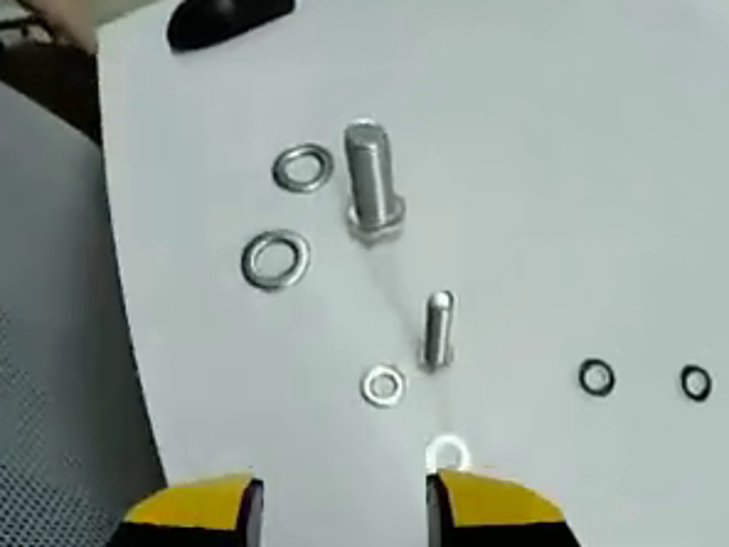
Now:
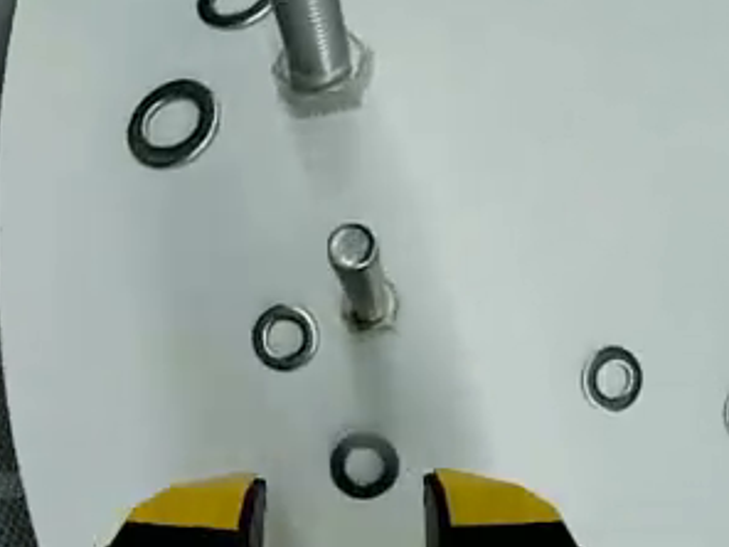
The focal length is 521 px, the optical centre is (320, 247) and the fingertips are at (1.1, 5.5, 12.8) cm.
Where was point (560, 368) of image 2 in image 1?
[559, 377]
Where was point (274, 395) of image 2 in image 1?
[382, 425]
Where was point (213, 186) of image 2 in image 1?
[312, 300]
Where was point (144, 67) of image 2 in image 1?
[238, 221]
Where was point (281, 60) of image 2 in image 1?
[349, 211]
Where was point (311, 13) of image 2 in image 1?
[376, 182]
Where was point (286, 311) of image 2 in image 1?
[382, 368]
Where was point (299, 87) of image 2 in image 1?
[365, 229]
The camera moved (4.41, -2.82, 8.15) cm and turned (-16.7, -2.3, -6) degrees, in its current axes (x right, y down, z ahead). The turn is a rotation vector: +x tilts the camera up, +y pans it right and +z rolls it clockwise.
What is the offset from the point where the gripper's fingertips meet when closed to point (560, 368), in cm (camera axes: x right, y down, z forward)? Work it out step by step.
In image 1: (559, 377)
Lens distortion: too large to triangulate
Estimated depth ≈ 13.7 cm
Right of the camera ≈ 7.0 cm
Down from the camera ≈ 3.5 cm
Offset = (right, down, depth) − fingertips = (7.0, 3.5, 13.7) − (1.1, 5.5, 12.8) = (5.9, -2.0, 0.9) cm
Between the fingers? no
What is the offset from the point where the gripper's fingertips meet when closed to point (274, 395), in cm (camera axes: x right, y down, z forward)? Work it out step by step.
In image 1: (382, 425)
Lens distortion: small
With the camera's turn undone = (382, 425) rotated by (16.7, 2.3, 6) degrees = (389, 274)
Parallax in y = 274 − 395 = -121 px
Pixels from centre = 274 − 247 = 27 px
Depth = (focal length × move down − pixels from centre × move ahead) ÷ parallax = (521 × (-2.82) − 27 × 8.15) ÷ (-121) = (-1469.22 − 220.05) ÷ (-121) = -1689.27 ÷ (-121) = 14.0 cm
Right of the camera = (x − centre x) × depth ÷ focal length = (274 − 320) × 14.0 ÷ 521 = -1.2 cm
Down from the camera = (y − centre y) × depth ÷ focal length = (395 − 247) × 14.0 ÷ 521 = 4.0 cm
Offset = (right, down, depth) − fingertips = (-1.2, 4.0, 14.0) − (1.1, 5.5, 12.8) = (-2.3, -1.5, 1.2) cm
Between the fingers? maybe
